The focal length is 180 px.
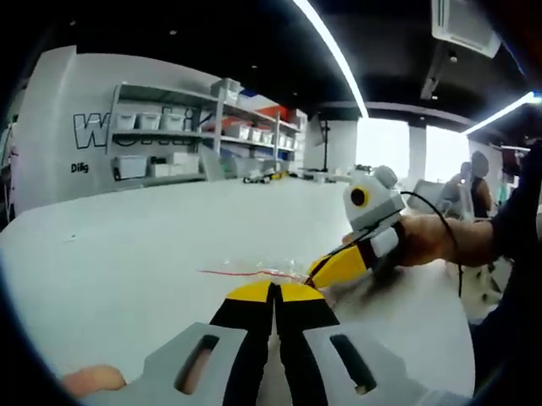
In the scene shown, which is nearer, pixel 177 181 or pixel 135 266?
pixel 135 266

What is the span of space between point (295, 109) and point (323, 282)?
5.421 meters

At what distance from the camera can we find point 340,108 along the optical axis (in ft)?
17.402

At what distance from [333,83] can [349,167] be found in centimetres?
305.3

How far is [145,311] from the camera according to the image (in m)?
0.122

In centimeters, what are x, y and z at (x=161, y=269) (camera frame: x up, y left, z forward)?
(-9.0, 15.6, 20.1)

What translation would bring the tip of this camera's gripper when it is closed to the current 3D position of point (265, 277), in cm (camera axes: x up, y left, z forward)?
(-4.3, 0.9, 9.3)

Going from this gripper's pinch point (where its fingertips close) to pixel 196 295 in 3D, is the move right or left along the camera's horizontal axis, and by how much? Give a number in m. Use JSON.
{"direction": "left", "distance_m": 0.084}

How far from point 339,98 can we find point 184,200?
5173 millimetres

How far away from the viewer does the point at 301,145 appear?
16.730ft

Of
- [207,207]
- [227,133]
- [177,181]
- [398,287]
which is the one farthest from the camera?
[227,133]

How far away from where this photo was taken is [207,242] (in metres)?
0.303

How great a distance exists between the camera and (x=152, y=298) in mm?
145

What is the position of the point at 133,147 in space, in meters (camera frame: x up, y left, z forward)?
(0.822, 2.050, 1.917)

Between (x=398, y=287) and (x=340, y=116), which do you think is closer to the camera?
(x=398, y=287)

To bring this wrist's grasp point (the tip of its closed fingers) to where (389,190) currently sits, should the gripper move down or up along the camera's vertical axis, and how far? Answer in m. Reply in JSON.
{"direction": "up", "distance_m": 0.068}

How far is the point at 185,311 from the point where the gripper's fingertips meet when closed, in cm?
10.5

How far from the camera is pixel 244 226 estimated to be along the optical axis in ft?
1.310

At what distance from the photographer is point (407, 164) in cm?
459.7

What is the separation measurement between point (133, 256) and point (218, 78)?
3.732m

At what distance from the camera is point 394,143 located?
4729 mm

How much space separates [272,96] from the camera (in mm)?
4013

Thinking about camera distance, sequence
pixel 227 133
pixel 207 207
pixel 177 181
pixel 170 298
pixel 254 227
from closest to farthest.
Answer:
pixel 170 298, pixel 254 227, pixel 207 207, pixel 177 181, pixel 227 133

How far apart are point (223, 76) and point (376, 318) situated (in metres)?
3.926

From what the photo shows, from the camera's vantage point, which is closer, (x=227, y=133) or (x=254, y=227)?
(x=254, y=227)

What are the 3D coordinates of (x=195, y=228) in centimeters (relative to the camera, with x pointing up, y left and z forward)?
(-5.4, 17.2, 36.1)

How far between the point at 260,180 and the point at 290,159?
3.952 meters
